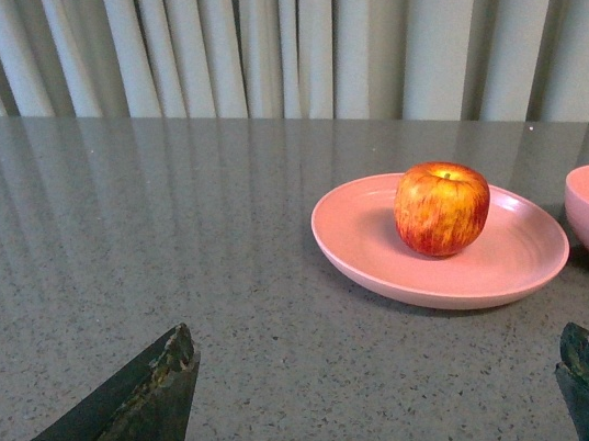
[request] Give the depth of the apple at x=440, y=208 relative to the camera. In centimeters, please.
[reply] 30.1 cm.
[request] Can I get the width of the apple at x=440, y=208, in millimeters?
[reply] 67 mm.
